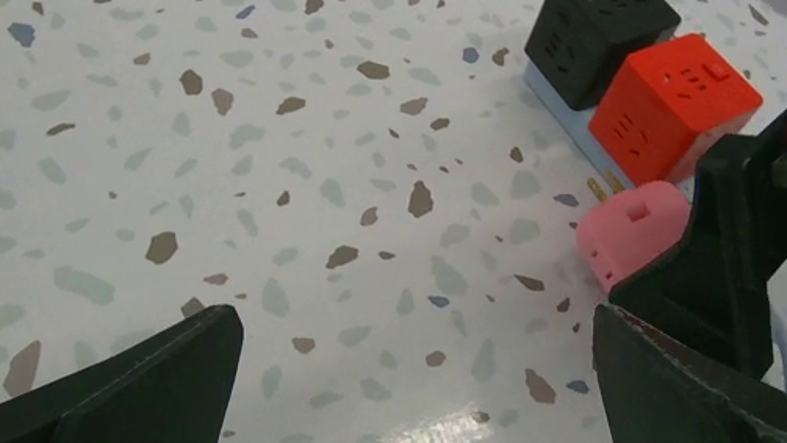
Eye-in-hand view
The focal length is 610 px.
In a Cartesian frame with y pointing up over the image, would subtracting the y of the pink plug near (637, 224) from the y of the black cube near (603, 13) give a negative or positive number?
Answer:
positive
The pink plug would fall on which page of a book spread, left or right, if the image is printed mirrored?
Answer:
left
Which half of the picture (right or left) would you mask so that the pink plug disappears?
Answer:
right
